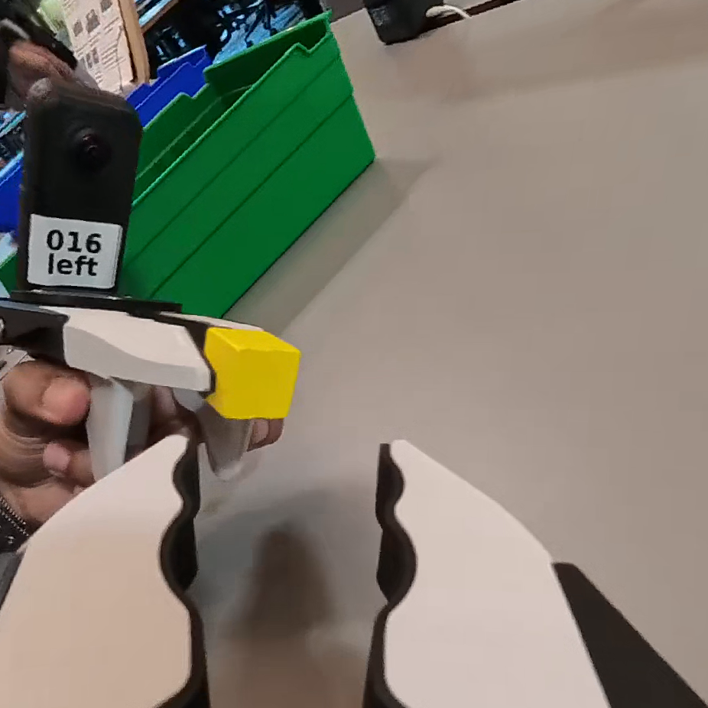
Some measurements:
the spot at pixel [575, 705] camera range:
6.8 cm
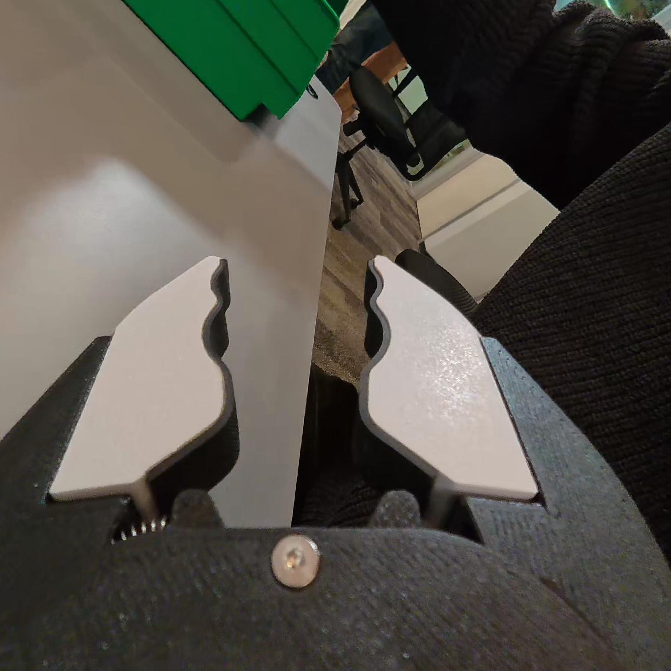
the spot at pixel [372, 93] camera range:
181.2 cm
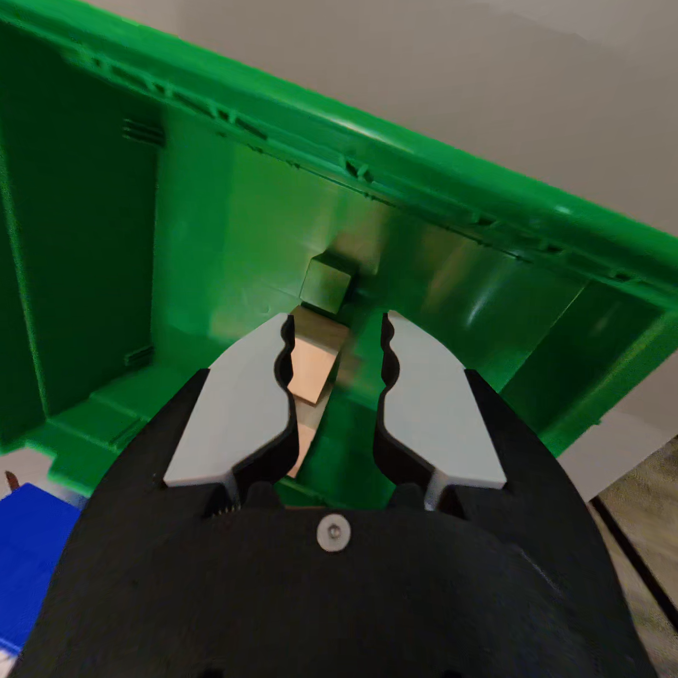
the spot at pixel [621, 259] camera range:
7.8 cm
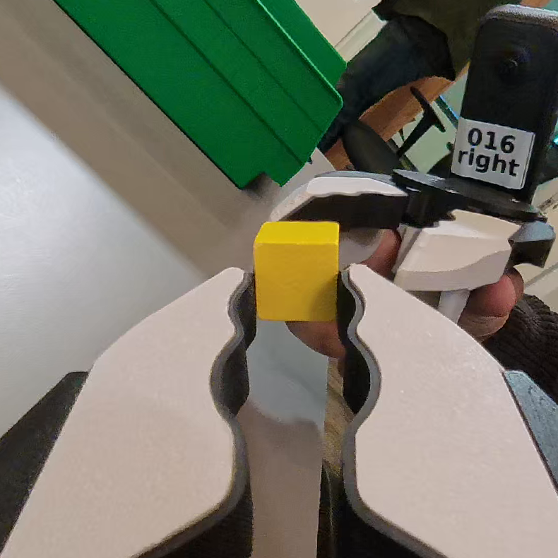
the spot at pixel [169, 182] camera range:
35.9 cm
